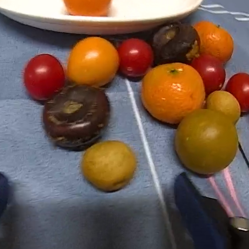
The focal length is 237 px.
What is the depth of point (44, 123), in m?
0.138
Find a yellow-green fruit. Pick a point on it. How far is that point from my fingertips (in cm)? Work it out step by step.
Where the fingertips would meet: pixel (89, 175), depth: about 13.1 cm
Yellow-green fruit: pixel (109, 165), depth: about 11.4 cm
Forward = object depth - fingertip depth = 11.4 - 13.1 = -1.7 cm
Right of the fingertips: about 1.0 cm
Down from the fingertips: about -1.0 cm
Distance = sqrt(forward^2 + right^2 + down^2) = sqrt((-1.7)^2 + 1.0^2 + (-1.0)^2) = 2.2 cm
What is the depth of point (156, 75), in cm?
14.5
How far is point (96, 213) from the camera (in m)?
0.119
